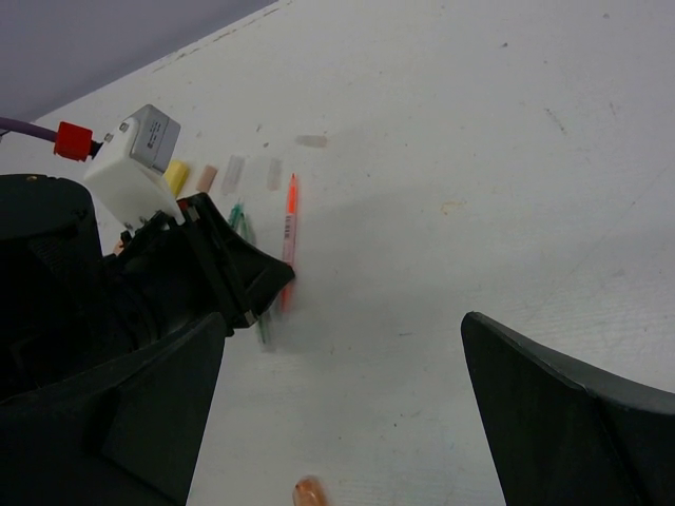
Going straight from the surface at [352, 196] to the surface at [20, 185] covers 0.249 metres.
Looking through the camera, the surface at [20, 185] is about 0.176 metres away.
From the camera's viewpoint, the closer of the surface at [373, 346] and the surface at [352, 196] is the surface at [373, 346].
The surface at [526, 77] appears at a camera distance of 0.338 metres.
